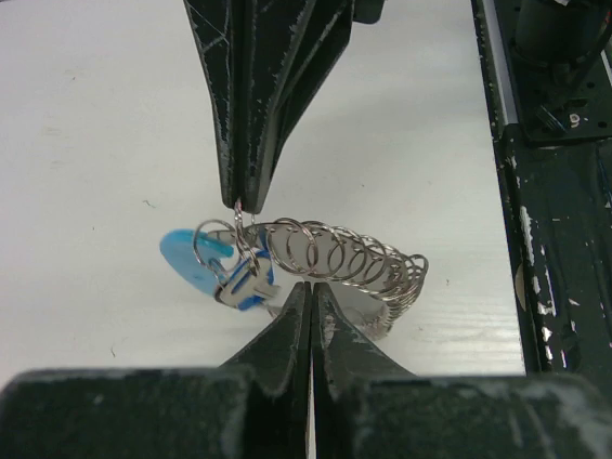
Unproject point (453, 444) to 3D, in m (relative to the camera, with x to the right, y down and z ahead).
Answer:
(0.011, 0.015, 0.029)

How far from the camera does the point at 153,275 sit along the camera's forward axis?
362mm

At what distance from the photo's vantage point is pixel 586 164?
0.310m

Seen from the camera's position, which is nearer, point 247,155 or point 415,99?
point 247,155

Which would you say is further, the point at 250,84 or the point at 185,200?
the point at 185,200

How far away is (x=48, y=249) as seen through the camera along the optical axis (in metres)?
0.403

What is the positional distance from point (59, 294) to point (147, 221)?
0.328ft

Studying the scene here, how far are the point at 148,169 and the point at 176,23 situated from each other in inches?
8.41

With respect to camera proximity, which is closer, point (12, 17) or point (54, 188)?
point (54, 188)

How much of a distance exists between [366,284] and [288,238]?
0.036 m

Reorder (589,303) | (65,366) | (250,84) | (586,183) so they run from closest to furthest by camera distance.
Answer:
1. (250,84)
2. (589,303)
3. (586,183)
4. (65,366)

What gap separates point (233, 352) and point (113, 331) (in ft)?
0.358

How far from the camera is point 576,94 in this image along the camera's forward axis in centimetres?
32.7

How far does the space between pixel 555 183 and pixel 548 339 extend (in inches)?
4.66

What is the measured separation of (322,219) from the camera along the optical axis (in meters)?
0.347

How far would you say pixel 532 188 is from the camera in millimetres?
314

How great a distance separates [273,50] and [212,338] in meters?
0.256

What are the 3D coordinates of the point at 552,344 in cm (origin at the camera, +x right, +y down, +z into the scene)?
(15.9, 7.5, 26.5)

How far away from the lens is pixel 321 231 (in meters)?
0.152

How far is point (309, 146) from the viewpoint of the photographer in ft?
1.259

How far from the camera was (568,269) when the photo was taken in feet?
0.926

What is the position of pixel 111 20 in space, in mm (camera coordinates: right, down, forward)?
(-251, -270, 550)

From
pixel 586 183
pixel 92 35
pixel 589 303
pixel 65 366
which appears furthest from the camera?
pixel 92 35
